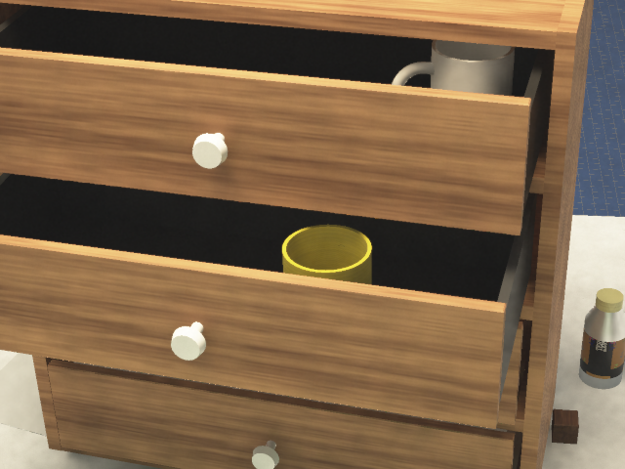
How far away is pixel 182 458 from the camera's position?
4.290ft

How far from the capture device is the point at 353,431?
122.3cm

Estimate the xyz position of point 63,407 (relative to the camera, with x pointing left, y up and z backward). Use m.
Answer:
(0.262, -0.183, -1.316)

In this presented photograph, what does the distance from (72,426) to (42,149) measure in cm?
39.9

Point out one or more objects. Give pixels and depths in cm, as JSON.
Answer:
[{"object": "block", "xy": [564, 426], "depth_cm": 134.7}]

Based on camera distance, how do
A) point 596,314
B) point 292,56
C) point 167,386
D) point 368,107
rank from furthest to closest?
point 596,314
point 167,386
point 292,56
point 368,107

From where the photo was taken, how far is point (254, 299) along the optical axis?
0.96m

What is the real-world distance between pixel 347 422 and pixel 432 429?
84 mm

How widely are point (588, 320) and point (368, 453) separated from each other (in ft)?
1.10

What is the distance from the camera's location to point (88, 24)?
4.019ft

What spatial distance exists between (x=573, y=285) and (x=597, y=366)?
21.2cm

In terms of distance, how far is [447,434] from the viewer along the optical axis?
119.2 centimetres

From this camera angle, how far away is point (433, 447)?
120.6 cm

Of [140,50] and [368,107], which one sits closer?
[368,107]

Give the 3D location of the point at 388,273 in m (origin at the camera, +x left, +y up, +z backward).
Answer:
(-0.070, -0.036, -1.150)

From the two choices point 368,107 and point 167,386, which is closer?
point 368,107

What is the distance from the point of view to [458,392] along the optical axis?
0.95 metres

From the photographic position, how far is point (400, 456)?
1.22 meters
